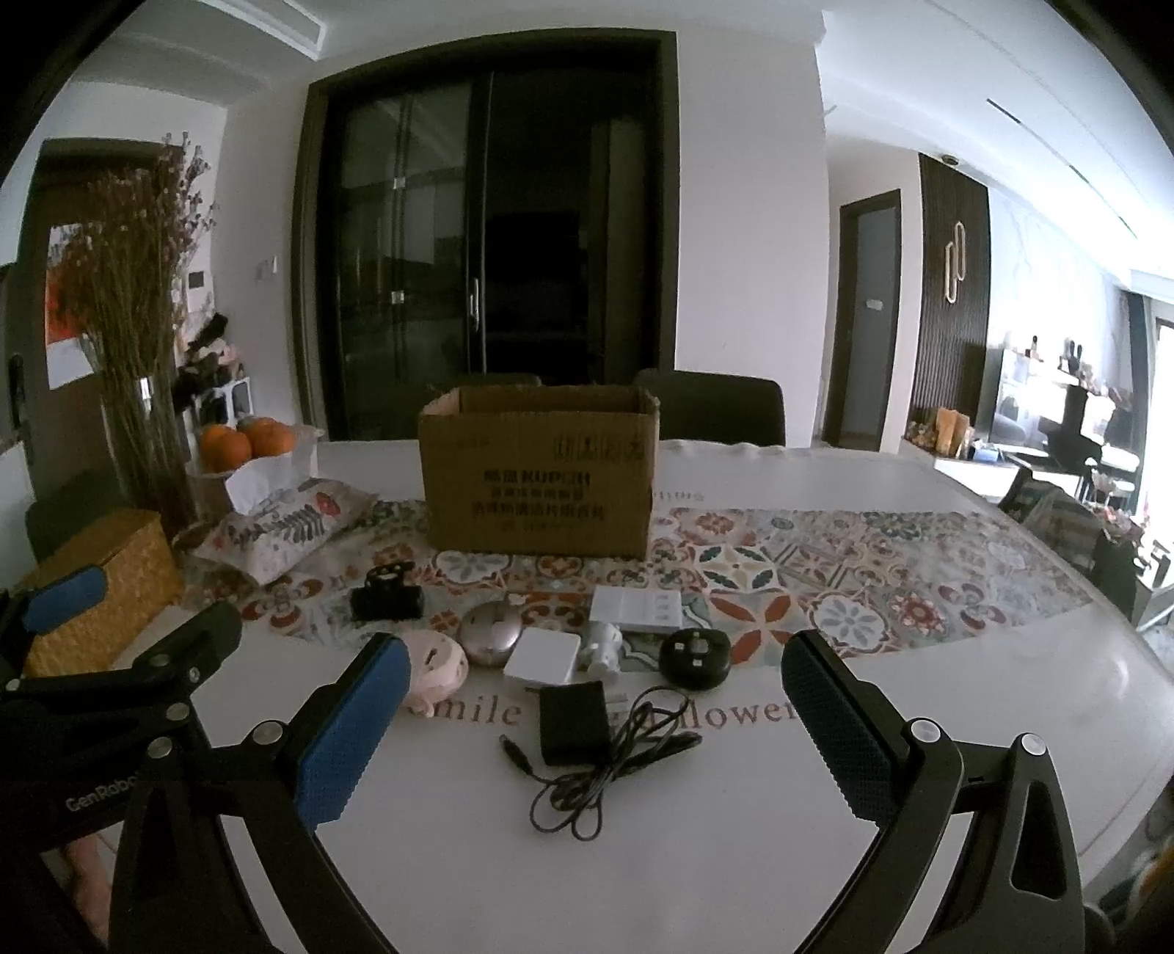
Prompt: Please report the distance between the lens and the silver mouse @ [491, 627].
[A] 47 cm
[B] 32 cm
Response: B

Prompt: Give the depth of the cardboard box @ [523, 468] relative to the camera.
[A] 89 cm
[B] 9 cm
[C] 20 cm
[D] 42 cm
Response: D

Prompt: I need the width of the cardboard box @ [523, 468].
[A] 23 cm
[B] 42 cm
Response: A

